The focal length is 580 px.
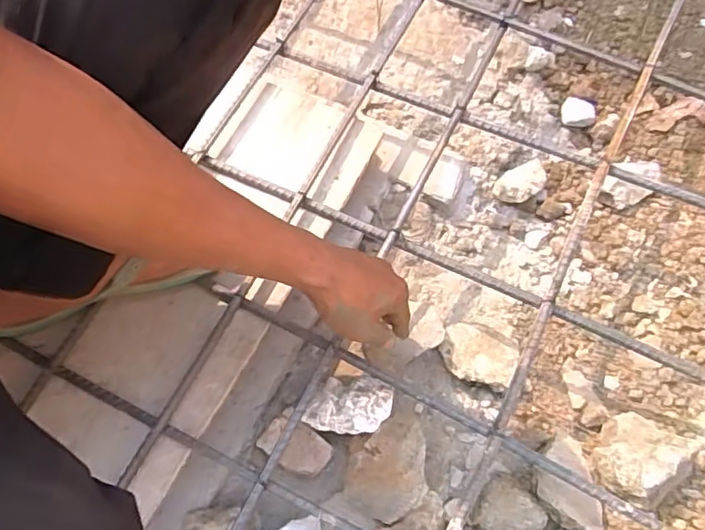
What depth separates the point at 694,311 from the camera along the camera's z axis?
67.9cm

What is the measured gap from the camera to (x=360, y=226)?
2.056ft

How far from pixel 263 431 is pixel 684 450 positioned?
1.353ft

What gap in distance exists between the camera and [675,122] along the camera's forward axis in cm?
78.3

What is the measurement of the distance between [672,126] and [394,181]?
396mm

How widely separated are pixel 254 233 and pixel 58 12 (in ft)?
0.541

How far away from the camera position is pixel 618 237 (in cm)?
73.3

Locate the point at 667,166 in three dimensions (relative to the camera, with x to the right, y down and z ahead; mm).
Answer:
(425, -133, 777)

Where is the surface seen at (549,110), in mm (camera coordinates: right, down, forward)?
(279, -220, 817)

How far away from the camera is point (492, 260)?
731 mm

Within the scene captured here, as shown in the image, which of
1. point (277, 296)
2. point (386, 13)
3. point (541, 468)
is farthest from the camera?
point (386, 13)

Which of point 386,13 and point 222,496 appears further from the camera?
point 386,13

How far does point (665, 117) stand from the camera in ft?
2.588

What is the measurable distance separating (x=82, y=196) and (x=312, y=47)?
60.2 cm

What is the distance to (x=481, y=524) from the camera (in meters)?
0.581

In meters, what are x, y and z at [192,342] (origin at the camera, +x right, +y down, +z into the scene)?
(-0.165, 0.079, 0.592)

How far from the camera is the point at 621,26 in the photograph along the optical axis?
83.5 cm

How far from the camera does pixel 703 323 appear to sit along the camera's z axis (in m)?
0.668

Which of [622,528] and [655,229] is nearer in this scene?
[622,528]

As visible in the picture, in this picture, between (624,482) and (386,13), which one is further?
(386,13)

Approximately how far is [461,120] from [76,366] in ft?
1.631

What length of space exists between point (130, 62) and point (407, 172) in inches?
17.60

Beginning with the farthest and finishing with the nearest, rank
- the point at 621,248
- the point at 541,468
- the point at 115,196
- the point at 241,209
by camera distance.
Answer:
the point at 621,248 > the point at 541,468 > the point at 241,209 > the point at 115,196
